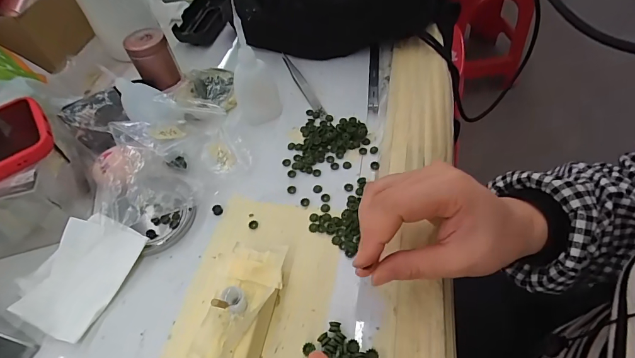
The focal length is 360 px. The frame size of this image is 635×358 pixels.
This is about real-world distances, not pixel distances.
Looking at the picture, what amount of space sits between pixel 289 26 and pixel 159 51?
14.8 cm

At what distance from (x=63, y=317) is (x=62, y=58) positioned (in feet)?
1.212

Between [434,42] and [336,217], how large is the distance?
24.7 cm

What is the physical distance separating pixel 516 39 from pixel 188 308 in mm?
1588

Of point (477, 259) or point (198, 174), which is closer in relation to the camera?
point (477, 259)

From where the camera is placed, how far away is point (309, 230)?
12.03 inches

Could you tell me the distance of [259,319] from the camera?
0.774 ft

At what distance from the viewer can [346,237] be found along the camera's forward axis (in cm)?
29.5

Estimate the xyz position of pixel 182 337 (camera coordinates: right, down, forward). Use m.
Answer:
(-0.099, 0.116, 0.263)

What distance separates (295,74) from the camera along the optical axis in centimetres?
42.6

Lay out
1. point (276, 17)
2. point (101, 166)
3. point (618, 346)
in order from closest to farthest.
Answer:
point (618, 346) → point (101, 166) → point (276, 17)

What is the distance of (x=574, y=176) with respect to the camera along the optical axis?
0.283 metres

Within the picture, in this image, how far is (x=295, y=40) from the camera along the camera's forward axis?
0.429 m

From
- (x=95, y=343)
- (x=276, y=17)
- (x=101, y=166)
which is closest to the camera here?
(x=95, y=343)

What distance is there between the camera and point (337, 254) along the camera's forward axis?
0.290m

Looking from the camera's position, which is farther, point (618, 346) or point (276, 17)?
point (276, 17)

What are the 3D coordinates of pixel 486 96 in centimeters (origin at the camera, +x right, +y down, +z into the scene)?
(63.2, -31.0, 134.6)

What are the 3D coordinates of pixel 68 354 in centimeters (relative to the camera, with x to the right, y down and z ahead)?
(-18.1, 12.8, 26.2)

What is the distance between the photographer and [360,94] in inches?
15.85

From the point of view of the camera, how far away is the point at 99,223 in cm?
30.1

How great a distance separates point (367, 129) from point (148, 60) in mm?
254

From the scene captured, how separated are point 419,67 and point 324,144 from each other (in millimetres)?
161

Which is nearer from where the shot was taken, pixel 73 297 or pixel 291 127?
pixel 73 297
